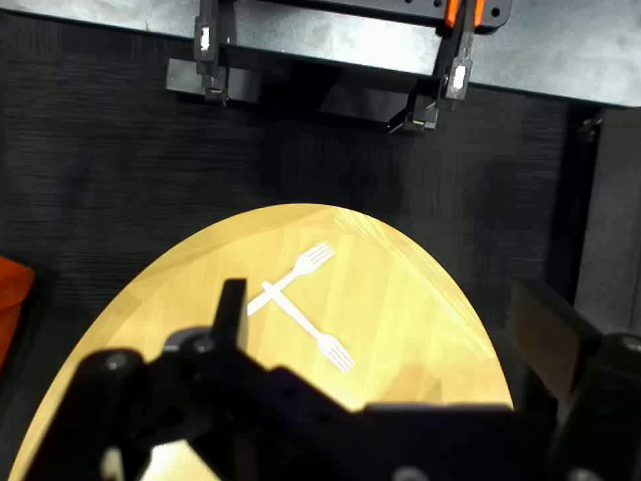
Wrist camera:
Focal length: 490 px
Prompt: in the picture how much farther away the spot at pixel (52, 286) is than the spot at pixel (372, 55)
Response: 19.1 in

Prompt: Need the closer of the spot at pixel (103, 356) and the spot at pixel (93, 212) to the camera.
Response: the spot at pixel (103, 356)

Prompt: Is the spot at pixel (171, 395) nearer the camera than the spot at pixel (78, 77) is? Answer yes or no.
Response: yes

